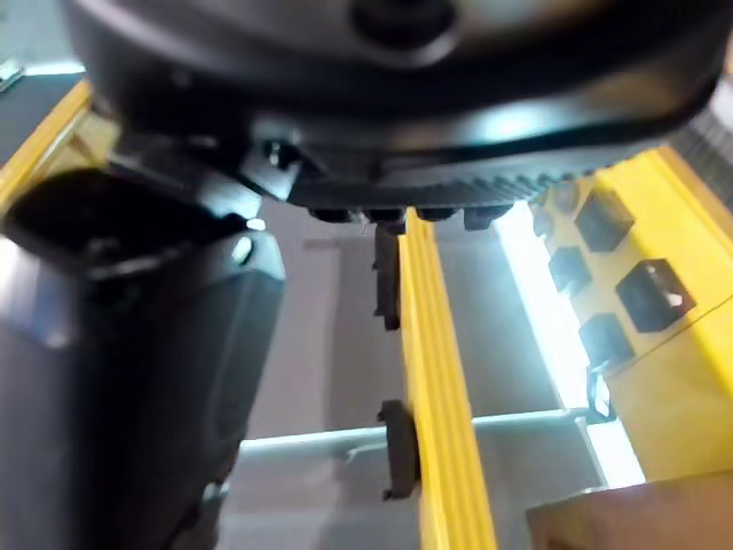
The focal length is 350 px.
Prompt: camera to pixel (368, 190) distance pls
[inches]
Response: 2.6 in.

Prompt: what is distance between pixel (446, 347) and pixel (201, 172)
[inches]
Response: 14.0 in.

Prompt: Report the point-to-point distance between pixel (226, 309) and pixel (249, 120). [inches]
Response: 1.2 in.

Prompt: Could you estimate how far pixel (472, 214) is from the camera, in inches?
Response: 3.7 in.

Prompt: how far is pixel (472, 214) from pixel (525, 189) in real life
[inches]
Response: 1.2 in.

Prompt: Camera distance of pixel (525, 189), in inches?
Response: 2.5 in.

